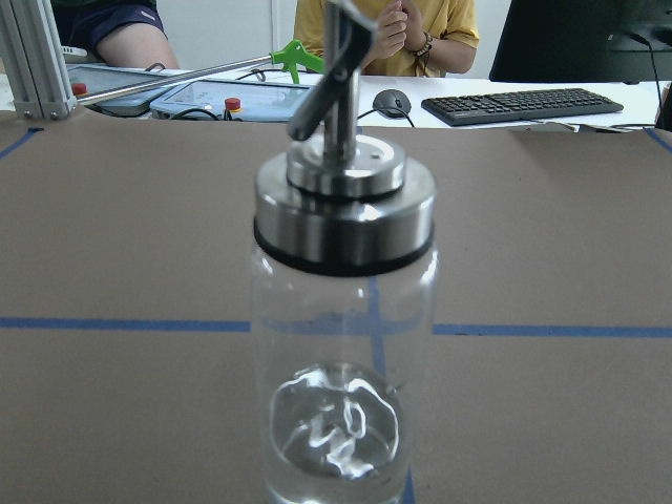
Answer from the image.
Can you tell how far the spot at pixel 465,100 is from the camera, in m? 1.063 m
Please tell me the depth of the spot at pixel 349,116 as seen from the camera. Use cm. 12.7 cm
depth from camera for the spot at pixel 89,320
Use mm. 321 mm
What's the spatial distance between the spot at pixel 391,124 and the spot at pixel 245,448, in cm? 80.2 cm
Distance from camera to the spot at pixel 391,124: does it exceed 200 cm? no
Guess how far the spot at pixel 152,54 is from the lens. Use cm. 136.7 cm
